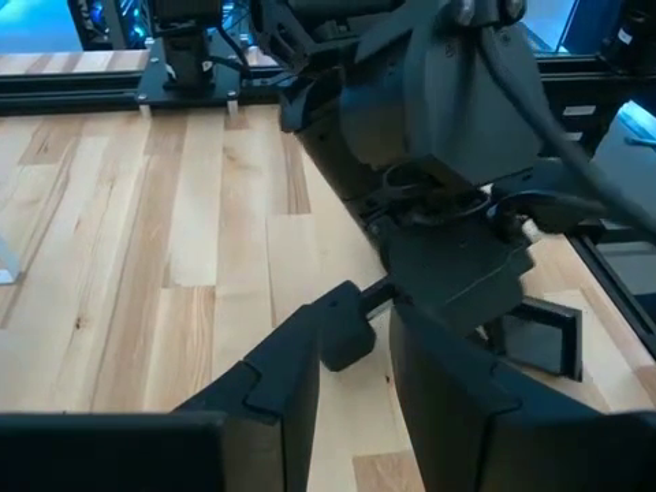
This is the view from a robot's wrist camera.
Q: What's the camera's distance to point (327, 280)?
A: ~36.7 cm
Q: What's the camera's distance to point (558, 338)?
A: ~33.1 cm
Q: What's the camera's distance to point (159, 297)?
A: ~34.9 cm
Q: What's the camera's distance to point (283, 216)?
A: ~42.2 cm
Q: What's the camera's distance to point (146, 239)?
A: ~39.3 cm
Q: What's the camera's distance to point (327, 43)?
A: ~20.6 cm
